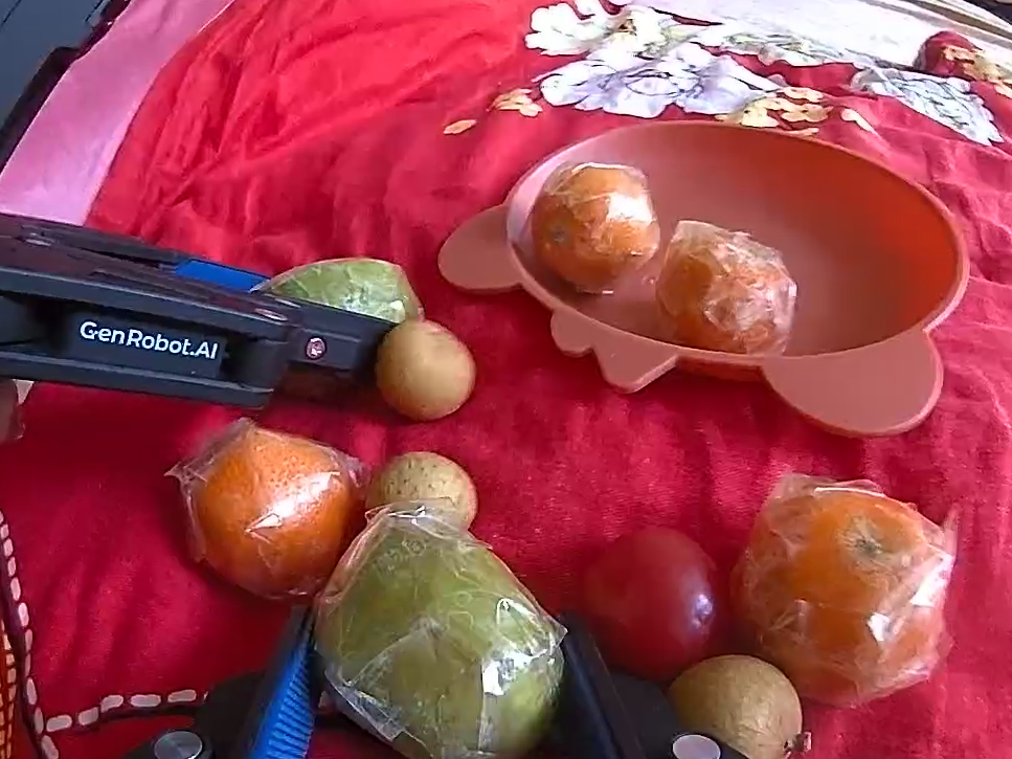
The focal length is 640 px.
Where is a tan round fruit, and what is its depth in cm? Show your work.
Pixel: (422, 371)
Edge pixels: (384, 340), (463, 403)
Apparent span = √((463 − 384)² + (403 − 340)²) = 101 px
Real span ≈ 2.7 cm
Depth = focal length × real span ÷ apparent span = 640 × 2.7 ÷ 101 = 17.1 cm
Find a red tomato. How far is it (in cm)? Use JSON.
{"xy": [654, 588], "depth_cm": 11.3}
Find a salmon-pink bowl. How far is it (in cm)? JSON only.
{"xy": [875, 258], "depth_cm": 16.8}
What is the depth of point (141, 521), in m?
0.16
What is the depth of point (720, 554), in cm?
12.5
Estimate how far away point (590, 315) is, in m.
0.18
